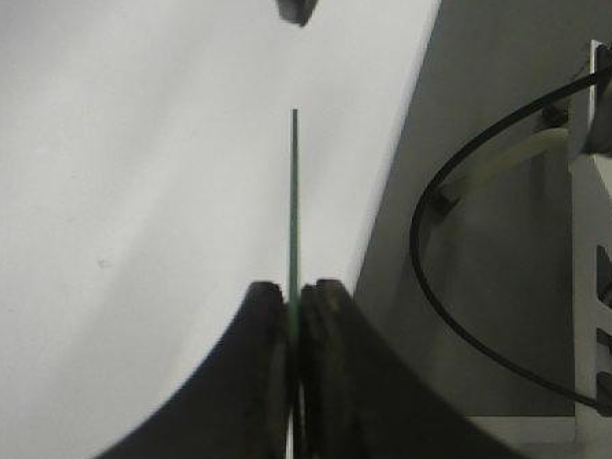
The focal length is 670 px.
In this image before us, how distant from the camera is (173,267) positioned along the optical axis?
0.306m

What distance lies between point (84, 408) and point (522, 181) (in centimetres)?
134.8

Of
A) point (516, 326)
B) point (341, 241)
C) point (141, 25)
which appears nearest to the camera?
point (341, 241)

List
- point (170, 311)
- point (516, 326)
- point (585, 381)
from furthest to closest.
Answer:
point (516, 326)
point (585, 381)
point (170, 311)

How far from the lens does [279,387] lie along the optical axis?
0.097m

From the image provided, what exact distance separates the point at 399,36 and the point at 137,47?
17.3 cm

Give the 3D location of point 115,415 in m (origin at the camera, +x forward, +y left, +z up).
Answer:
(0.269, 0.074, -0.072)

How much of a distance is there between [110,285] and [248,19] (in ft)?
0.629

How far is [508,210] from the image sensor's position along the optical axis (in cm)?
142.2

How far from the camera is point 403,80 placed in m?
0.416

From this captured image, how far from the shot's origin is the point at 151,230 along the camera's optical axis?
311mm

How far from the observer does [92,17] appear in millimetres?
362

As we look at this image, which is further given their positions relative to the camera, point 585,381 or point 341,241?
point 585,381

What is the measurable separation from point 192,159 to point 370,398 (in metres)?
0.269

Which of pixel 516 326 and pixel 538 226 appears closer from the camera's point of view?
pixel 516 326

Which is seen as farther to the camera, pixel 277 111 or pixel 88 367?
pixel 277 111

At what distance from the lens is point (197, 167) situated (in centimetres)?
33.6

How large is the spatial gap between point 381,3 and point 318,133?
132mm

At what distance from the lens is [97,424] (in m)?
0.266

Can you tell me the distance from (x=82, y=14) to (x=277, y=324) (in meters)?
0.307

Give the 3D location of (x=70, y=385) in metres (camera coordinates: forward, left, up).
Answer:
(0.269, 0.092, -0.061)

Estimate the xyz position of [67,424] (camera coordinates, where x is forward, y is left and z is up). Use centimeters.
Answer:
(26.2, 9.1, -7.3)

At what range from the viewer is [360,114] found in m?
0.390
